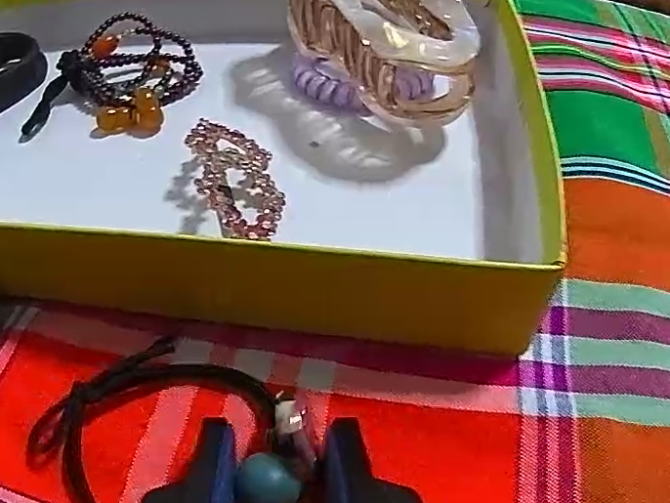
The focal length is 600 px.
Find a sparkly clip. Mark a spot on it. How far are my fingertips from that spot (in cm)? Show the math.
Where the fingertips would meet: at (278, 454), depth: about 12.9 cm
Sparkly clip: at (235, 180), depth: about 18.0 cm
Forward = object depth - fingertip depth = 18.0 - 12.9 = 5.1 cm
Right of the fingertips: about -1.2 cm
Down from the fingertips: about -6.9 cm
Total distance = sqrt(forward^2 + right^2 + down^2) = sqrt(5.1^2 + (-1.2)^2 + (-6.9)^2) = 8.7 cm
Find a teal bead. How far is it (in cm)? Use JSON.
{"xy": [270, 482], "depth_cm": 11.5}
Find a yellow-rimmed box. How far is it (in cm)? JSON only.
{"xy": [182, 272], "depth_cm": 13.3}
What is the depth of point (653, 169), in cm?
17.3
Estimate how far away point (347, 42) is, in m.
0.17
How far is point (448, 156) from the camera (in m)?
0.18
